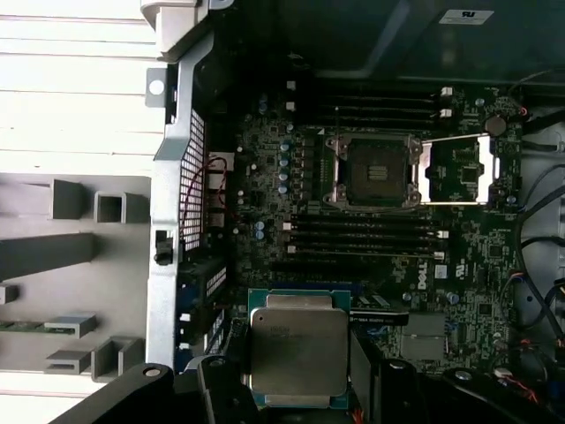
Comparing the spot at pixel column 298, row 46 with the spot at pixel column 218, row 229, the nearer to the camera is the spot at pixel column 298, row 46.
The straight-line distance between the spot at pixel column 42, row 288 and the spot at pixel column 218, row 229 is 202 mm.
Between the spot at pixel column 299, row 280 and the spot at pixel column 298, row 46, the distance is 214 mm.
